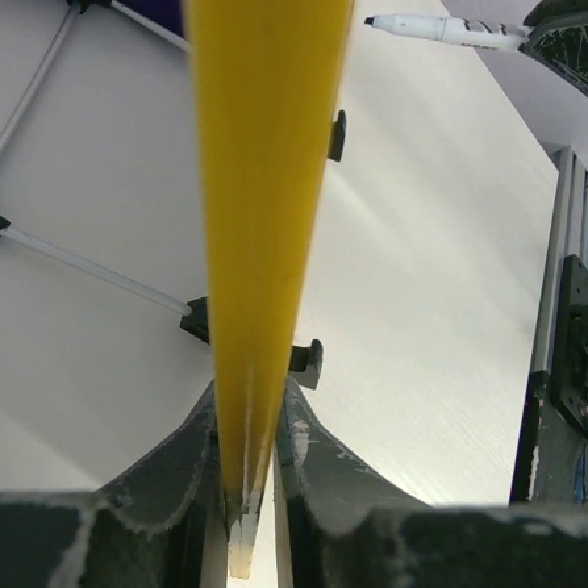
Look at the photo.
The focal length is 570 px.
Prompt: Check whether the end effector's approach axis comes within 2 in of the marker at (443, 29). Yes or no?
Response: No

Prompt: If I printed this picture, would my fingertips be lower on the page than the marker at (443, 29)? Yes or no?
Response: Yes

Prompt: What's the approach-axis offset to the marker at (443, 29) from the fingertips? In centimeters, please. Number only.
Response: 15.8

